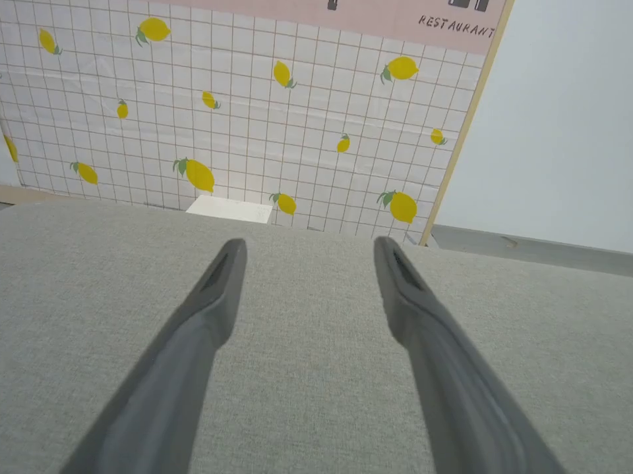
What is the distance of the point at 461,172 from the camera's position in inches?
43.35

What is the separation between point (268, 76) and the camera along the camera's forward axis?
78.6cm

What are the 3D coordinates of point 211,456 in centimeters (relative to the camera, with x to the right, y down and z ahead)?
(-6.2, 13.1, 19.0)

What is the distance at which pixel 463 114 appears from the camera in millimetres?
831

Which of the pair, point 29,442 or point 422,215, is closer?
point 29,442

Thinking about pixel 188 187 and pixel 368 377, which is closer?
pixel 368 377

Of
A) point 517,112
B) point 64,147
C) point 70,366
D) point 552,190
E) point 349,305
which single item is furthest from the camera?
point 552,190

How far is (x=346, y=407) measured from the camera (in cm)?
22.8

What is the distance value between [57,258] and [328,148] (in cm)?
69.1

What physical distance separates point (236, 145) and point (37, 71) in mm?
558

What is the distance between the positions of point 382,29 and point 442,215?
67.0cm

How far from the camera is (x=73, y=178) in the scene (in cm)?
93.9

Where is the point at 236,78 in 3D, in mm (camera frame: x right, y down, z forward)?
(-202, -400, 789)

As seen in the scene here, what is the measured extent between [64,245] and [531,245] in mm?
1438

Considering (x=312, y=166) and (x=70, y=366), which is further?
(x=312, y=166)

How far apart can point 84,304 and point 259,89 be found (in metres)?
0.693

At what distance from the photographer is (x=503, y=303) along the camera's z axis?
36.6 cm

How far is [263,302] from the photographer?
30.5 centimetres

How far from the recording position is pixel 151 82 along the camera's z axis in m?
0.793

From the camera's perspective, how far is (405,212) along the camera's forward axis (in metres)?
0.972

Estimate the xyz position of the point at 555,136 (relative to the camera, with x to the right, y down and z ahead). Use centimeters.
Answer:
(75.6, -32.0, 104.4)

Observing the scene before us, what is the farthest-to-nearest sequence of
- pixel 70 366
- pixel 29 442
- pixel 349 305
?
1. pixel 349 305
2. pixel 70 366
3. pixel 29 442

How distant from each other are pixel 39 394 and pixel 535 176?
132.8cm
